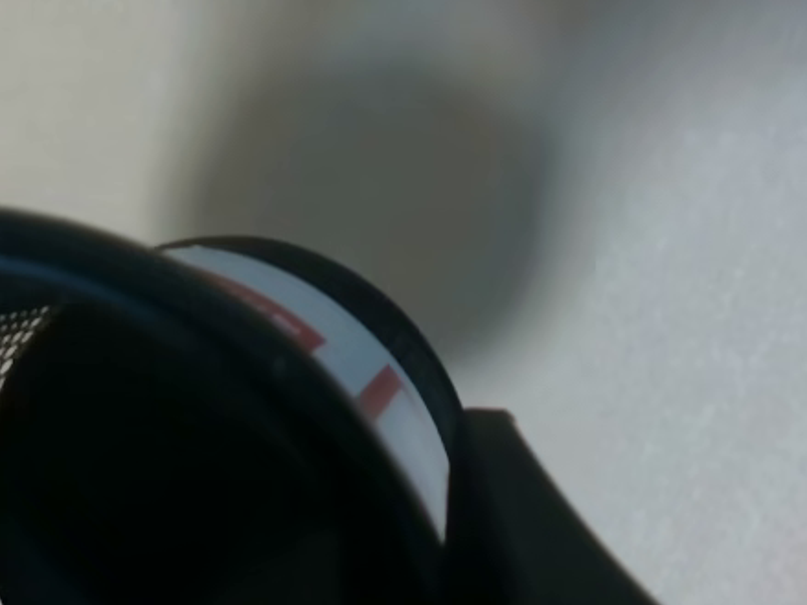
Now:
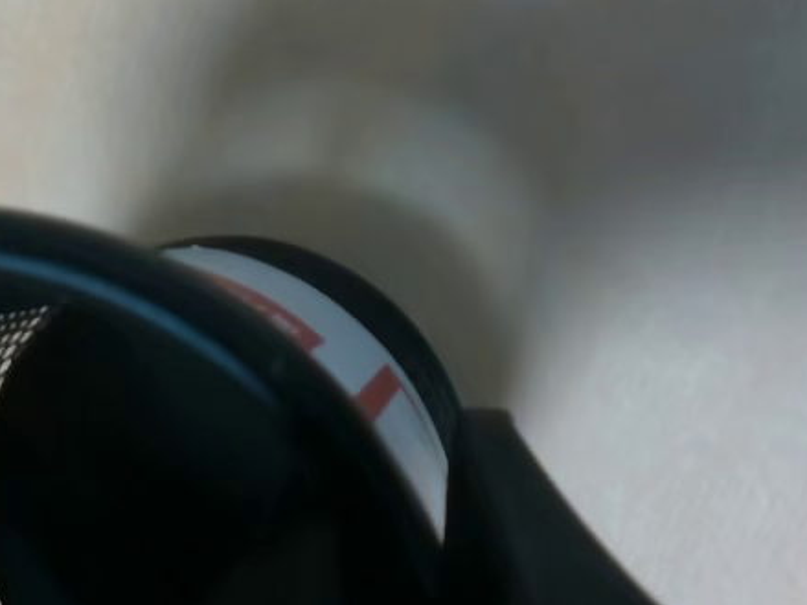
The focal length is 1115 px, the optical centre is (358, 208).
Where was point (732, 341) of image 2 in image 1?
[733, 398]
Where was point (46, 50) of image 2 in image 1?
[171, 171]
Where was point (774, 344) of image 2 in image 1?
[767, 401]
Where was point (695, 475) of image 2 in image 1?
[702, 504]
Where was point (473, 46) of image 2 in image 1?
[522, 165]
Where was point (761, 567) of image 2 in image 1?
[754, 574]
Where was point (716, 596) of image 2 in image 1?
[717, 597]
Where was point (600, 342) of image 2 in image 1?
[626, 401]
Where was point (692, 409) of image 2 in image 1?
[700, 452]
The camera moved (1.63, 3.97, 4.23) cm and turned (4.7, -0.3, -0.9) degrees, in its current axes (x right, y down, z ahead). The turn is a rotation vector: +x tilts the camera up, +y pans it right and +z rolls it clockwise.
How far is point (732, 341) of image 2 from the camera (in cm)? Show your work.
In image 1: (733, 398)
Lens distortion: small
With the camera's turn undone = (733, 398) rotated by (-4.7, 0.3, 0.9) degrees = (742, 500)
Shift in y = 500 − 341 = 159 px
Pixels from centre = 500 − 208 = 292 px
Depth = (focal length × move down − pixels from centre × move ahead) / shift = (1115 × 3.97 − 292 × 4.23) / 159 = (4426.55 − 1235.16) / 159 = 3191.39 / 159 = 20.1 cm
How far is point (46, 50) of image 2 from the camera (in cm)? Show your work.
In image 1: (171, 171)
Lens distortion: small
With the camera's turn undone = (171, 171) rotated by (-4.7, 0.3, 0.9) degrees = (177, 260)
Shift in y = 260 − 50 = 210 px
Pixels from centre = 260 − 208 = 52 px
Depth = (focal length × move down − pixels from centre × move ahead) / shift = (1115 × 3.97 − 52 × 4.23) / 210 = (4426.55 − 219.96) / 210 = 4206.59 / 210 = 20.0 cm
